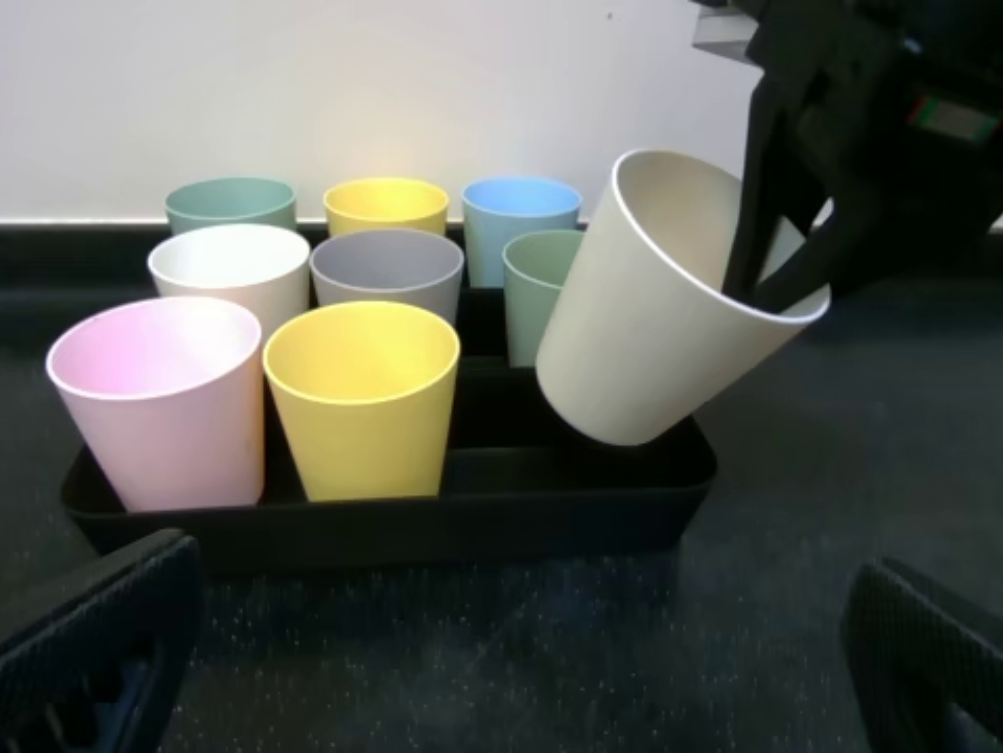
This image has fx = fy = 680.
1. Does the yellow cup located at x=358, y=356 measure over 3 cm across?
1: No 2: Yes
2
2. Someone wants to drag the yellow cup located at x=358, y=356 to the pink cup located at x=157, y=364. Do they drag it right or left in the picture?
1: left 2: right
1
3. right or left: where does the yellow cup located at x=358, y=356 have to go to get to the black rectangular tray located at x=548, y=494?
1: left 2: right
2
4. If the black rectangular tray located at x=548, y=494 were slid to the yellow cup located at x=358, y=356, which way would it move in the image, down or up?
1: down 2: up
2
5. In the image, does the black rectangular tray located at x=548, y=494 appear up or down from the pink cup located at x=157, y=364?
1: down 2: up
1
